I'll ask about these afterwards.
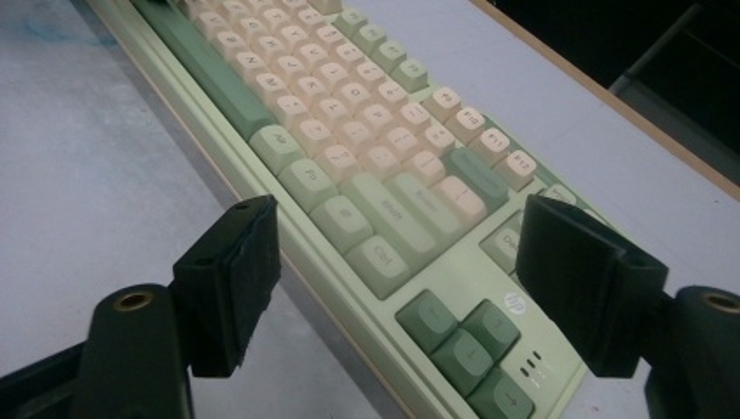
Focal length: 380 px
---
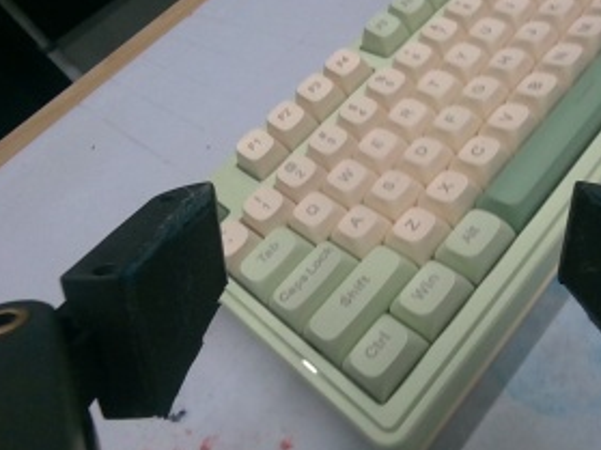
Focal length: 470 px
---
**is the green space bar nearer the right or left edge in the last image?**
Right

